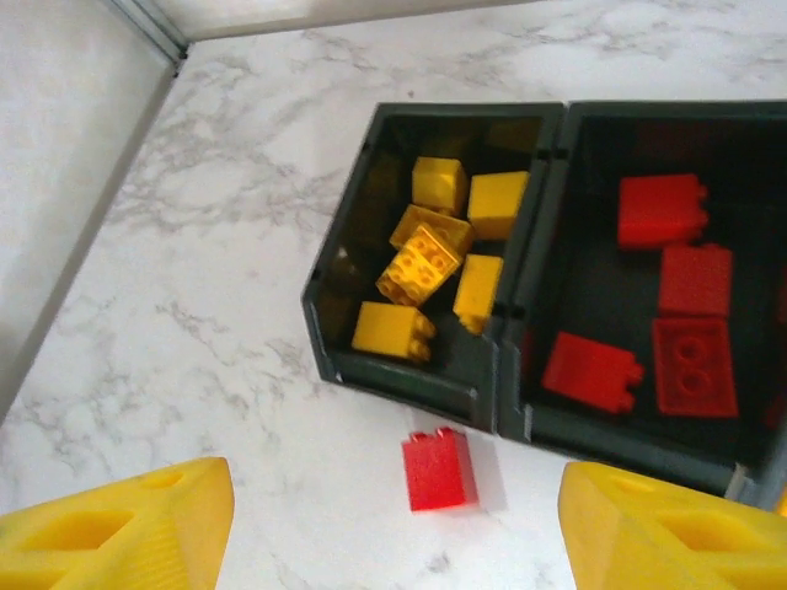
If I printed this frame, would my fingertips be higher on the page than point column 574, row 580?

Yes

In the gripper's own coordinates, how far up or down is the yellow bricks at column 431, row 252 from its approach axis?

Down: 0.027 metres

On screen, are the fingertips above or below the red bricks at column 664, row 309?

Below

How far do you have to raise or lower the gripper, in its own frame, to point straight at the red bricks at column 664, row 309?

Down: 0.042 metres

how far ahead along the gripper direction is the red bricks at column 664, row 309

0.167 metres

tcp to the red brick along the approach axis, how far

0.135 metres

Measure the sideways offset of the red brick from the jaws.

Right: 0.022 metres

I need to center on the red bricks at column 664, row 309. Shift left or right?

Right

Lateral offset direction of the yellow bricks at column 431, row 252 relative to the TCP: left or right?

Right

